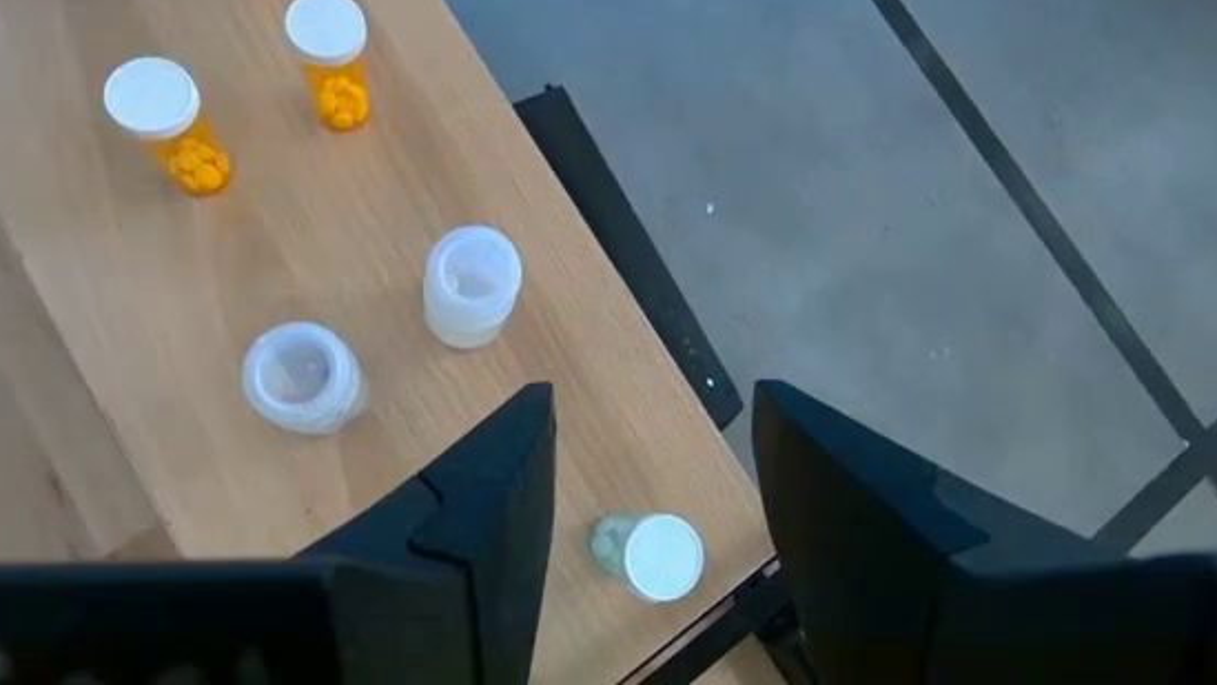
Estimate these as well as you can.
> Report the depth value at the yellow medicine bottle at (151, 94). In inches, please. Digits only.
8.9
> need width of the yellow medicine bottle at (151, 94)
In inches, please. Digits only.
0.9
